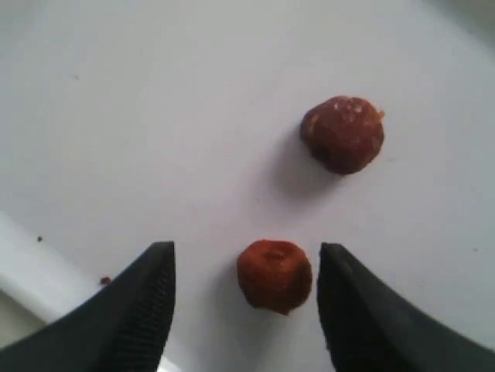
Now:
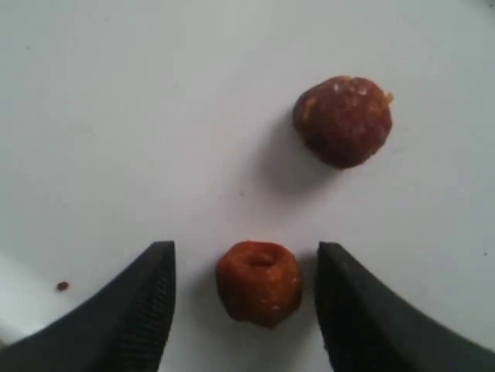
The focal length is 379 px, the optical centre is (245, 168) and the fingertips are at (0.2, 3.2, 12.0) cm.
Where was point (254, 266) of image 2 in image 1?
[269, 259]
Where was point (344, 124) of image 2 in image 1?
[343, 136]
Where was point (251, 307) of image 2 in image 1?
[267, 295]
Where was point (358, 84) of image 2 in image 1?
[354, 103]
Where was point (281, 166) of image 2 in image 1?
[290, 174]
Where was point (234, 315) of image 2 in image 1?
[253, 303]
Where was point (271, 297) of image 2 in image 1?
[285, 286]
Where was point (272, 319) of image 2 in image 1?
[286, 306]
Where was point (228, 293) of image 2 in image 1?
[247, 283]
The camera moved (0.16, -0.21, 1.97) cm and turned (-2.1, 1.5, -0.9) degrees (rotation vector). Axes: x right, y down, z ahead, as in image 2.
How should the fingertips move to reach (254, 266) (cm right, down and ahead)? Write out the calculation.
Match in image 1: (269, 259)
Lens distortion: small
With the camera's turn undone = (269, 259) rotated by (2.1, -1.5, 0.9) degrees = (258, 245)
Parallax in y = 245 − 266 = -21 px
Pixels from centre = 245 − 168 = 77 px
Depth = (focal length × move down − pixels from centre × move ahead) / parallax = (379 × (-0.21) − 77 × 1.97) / (-21) = (-79.59 − 151.69) / (-21) = -231.28 / (-21) = 11.0 cm
Right of the camera = (x − centre x) × depth / focal length = (254 − 245) × 11.0 / 379 = 0.3 cm
Down from the camera = (y − centre y) × depth / focal length = (266 − 168) × 11.0 / 379 = 2.8 cm
From the fingertips = (right, down, depth) − fingertips = (0.3, 2.8, 11.0) − (0.2, 3.2, 12.0) = (0.1, -0.4, -1.0) cm
Would the fingertips close on that exact spot? yes
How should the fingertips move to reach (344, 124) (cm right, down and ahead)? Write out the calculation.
Match in image 1: (343, 136)
Lens distortion: small
With the camera's turn undone = (343, 136) rotated by (2.1, -1.5, 0.9) degrees = (333, 124)
Parallax in x = 333 − 344 = -11 px
Pixels from centre = 333 − 245 = 88 px
Depth = (focal length × move right − pixels from centre × move ahead) / parallax = (379 × 0.16 − 88 × 1.97) / (-11) = (60.64 − 173.36) / (-11) = -112.72 / (-11) = 10.2 cm
Right of the camera = (x − centre x) × depth / focal length = (344 − 245) × 10.2 / 379 = 2.7 cm
Down from the camera = (y − centre y) × depth / focal length = (124 − 168) × 10.2 / 379 = -1.2 cm
From the fingertips = (right, down, depth) − fingertips = (2.7, -1.2, 10.2) − (0.2, 3.2, 12.0) = (2.5, -4.4, -1.8) cm
Would the fingertips close on that exact spot? no
